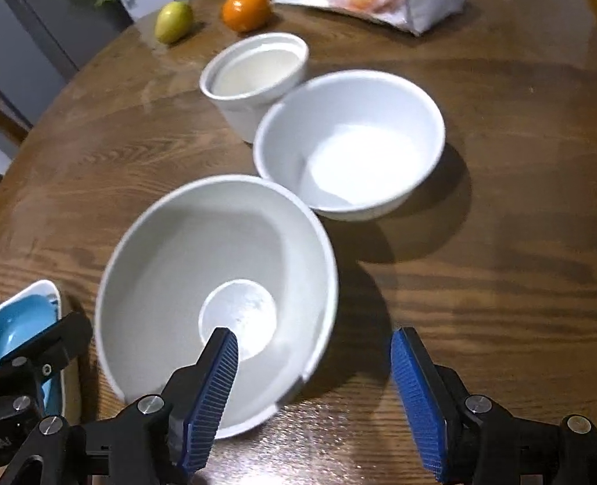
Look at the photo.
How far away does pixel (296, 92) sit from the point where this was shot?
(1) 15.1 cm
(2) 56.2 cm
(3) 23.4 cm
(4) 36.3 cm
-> 3
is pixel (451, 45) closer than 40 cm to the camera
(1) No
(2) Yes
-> 2
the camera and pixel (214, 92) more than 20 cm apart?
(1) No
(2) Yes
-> 2
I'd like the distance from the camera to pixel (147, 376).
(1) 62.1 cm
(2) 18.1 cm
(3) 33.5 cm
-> 2
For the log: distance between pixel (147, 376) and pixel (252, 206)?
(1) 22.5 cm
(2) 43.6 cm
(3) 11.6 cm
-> 3
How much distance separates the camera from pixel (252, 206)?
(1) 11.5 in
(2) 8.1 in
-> 2
